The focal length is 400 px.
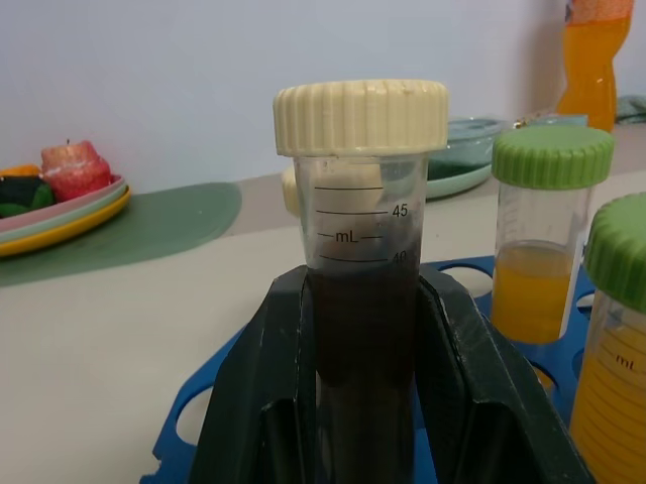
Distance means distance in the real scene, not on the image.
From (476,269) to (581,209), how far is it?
82mm

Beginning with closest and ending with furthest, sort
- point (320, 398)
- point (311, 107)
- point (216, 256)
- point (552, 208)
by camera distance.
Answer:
point (311, 107), point (320, 398), point (552, 208), point (216, 256)

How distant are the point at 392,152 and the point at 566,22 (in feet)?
1.637

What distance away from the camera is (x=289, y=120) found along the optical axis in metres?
0.073

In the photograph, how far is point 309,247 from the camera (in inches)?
3.32

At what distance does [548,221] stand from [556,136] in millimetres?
26

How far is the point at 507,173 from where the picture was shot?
0.123 m

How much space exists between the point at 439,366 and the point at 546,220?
0.081m

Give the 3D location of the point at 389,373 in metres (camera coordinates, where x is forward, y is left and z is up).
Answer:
(0.084, -0.014, -0.027)

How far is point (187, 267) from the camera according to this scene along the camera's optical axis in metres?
0.339

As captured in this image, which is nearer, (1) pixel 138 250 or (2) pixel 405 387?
(2) pixel 405 387

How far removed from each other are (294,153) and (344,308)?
0.032 meters

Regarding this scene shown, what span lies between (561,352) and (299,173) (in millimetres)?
121

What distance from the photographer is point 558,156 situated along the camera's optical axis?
4.45 inches

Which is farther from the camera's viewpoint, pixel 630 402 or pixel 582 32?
pixel 582 32

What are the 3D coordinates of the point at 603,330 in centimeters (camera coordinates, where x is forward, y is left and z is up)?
(8.2, -5.8, -1.8)

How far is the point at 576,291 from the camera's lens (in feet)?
0.560

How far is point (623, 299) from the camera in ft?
0.240

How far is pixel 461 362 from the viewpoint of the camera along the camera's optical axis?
0.062m

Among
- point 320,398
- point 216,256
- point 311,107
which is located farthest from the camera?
point 216,256

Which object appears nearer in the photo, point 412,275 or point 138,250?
point 412,275

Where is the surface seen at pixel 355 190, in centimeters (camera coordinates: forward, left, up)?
(7.4, -0.6, 1.0)

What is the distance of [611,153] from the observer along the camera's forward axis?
11.5cm
